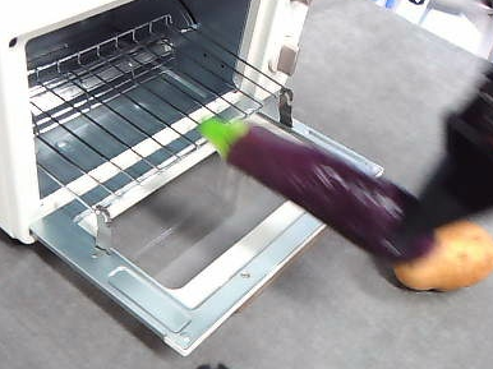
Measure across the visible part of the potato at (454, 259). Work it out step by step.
True size ≈ 7.8 cm
Opposite edges: (417, 290), (487, 233)
Apparent size = √((487 - 417)² + (290 - 233)²) = 90 px
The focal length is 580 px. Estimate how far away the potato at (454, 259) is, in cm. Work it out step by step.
Distance from the camera = focal length × true size / apparent size = 580 × 7.8 / 90 = 50.3 cm
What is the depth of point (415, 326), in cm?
49.6
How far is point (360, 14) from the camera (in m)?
0.856
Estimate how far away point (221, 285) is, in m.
0.433
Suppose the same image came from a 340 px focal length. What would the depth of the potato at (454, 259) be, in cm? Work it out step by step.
Distance from the camera = focal length × true size / apparent size = 340 × 7.8 / 90 = 29.5 cm
